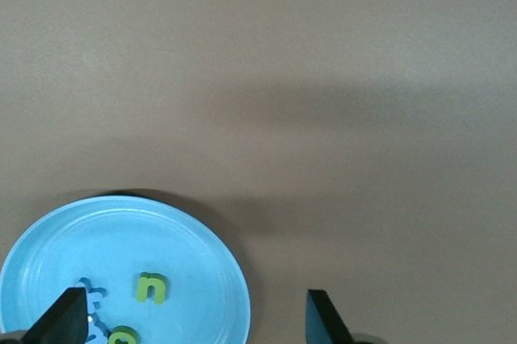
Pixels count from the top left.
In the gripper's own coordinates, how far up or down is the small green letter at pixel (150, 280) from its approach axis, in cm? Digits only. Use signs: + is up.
-3.9
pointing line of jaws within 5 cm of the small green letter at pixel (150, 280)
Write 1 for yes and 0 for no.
0
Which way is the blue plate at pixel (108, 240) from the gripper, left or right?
left
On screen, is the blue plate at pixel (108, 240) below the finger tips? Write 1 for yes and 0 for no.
0
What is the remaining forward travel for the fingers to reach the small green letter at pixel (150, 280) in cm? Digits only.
13.2
